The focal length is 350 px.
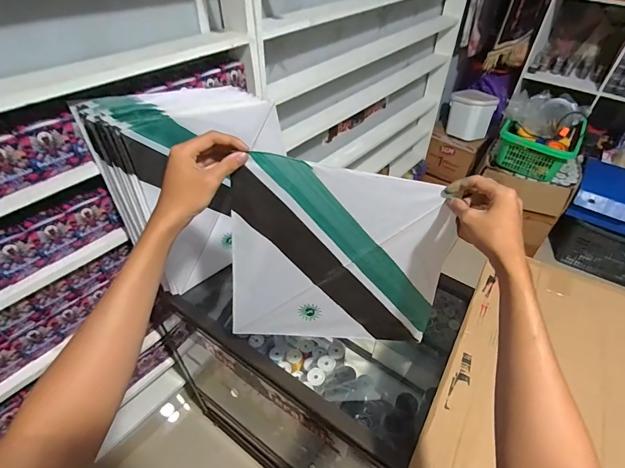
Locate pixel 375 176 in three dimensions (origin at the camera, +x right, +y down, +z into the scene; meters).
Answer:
(0.088, -0.079, 0.486)

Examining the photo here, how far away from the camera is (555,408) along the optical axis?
29.1 cm

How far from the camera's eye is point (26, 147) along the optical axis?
26.01 inches

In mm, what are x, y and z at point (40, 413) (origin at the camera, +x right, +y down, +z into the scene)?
(-246, 164, 331)

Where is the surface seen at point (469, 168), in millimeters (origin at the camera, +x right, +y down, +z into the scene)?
(984, -405, 2162)

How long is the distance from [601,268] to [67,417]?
98.39 inches

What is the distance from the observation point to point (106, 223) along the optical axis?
82.9cm

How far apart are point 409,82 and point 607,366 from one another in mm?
1532

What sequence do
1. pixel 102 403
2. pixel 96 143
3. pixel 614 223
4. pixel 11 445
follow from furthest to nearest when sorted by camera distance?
pixel 614 223 > pixel 96 143 > pixel 102 403 > pixel 11 445

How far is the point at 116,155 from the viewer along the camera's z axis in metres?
0.68

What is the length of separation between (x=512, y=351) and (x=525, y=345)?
0.045ft

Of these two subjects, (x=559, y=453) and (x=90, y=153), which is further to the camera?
(x=90, y=153)

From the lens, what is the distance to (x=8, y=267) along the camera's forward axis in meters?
0.72

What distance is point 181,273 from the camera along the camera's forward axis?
79.0 centimetres

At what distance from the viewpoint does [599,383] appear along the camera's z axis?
0.63m

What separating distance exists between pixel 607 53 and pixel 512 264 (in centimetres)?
258.9

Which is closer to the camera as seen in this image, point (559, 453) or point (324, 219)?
point (559, 453)

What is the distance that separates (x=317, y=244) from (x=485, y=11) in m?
1.98

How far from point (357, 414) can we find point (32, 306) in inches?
29.94

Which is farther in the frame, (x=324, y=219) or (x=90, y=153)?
(x=90, y=153)

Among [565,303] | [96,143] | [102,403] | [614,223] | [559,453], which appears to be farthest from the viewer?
[614,223]

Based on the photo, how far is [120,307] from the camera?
0.39 meters

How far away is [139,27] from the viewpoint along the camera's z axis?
85.5cm
